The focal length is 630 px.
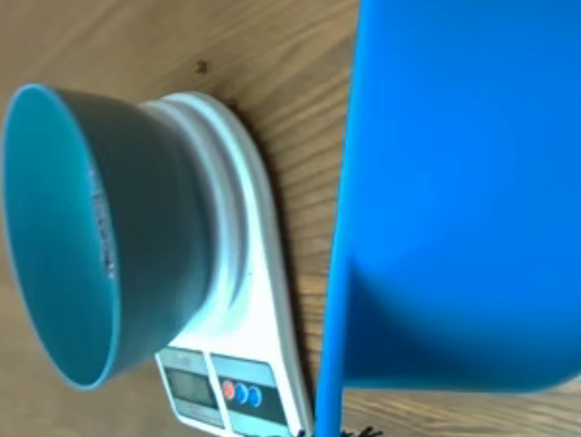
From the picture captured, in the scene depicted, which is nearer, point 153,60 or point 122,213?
point 122,213

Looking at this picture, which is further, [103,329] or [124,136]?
[103,329]

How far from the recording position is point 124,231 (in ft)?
0.937

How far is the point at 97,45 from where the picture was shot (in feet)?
1.666

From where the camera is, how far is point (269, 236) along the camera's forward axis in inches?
13.42

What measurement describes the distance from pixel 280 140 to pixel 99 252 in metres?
0.161

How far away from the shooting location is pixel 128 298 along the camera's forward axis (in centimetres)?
29.1

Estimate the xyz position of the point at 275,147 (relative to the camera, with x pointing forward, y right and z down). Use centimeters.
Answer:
(35.1, -0.8, -3.9)

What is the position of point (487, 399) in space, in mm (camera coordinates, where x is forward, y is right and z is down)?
(262, 85, 78)

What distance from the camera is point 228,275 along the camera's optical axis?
0.342 m

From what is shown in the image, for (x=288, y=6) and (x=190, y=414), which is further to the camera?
(x=190, y=414)

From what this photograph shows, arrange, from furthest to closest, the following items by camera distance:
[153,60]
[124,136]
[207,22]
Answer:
[153,60]
[207,22]
[124,136]

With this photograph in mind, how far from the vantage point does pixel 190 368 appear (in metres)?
0.424

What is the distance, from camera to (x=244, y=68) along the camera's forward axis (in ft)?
1.195

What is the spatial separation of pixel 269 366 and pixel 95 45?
308 millimetres

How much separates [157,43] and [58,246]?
0.151 metres

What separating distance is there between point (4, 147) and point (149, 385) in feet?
0.766

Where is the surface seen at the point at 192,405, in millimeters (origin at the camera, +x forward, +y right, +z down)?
(436, -68, 130)

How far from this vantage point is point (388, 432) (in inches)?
12.24

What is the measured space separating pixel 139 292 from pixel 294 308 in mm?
96

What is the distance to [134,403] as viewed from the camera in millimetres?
555

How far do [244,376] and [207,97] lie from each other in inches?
6.44

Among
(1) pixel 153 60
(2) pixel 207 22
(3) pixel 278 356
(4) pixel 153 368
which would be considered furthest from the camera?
(4) pixel 153 368
